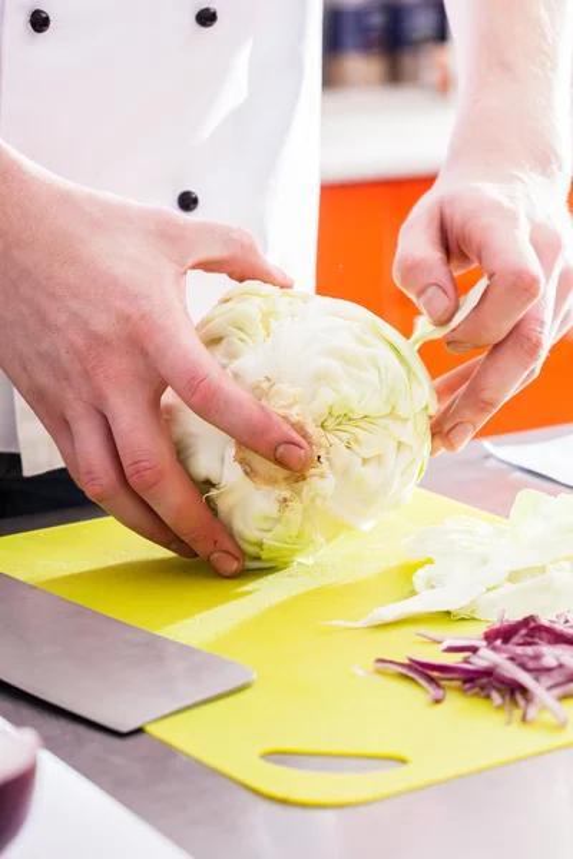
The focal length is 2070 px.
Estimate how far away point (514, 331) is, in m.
1.46
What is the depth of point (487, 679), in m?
1.17
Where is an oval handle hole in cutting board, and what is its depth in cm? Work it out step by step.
Location: (331, 762)
Edge pixels: (261, 758), (407, 762)
Size in pixels = sqrt((407 - 261)**2 + (762 - 758)**2) = 146 px
Physical size ~ 7.8 cm
Distance from the camera = focal length * physical size / size in pixels = 2070 * 7.8 / 146 = 110.6 cm
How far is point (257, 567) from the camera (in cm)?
139.7
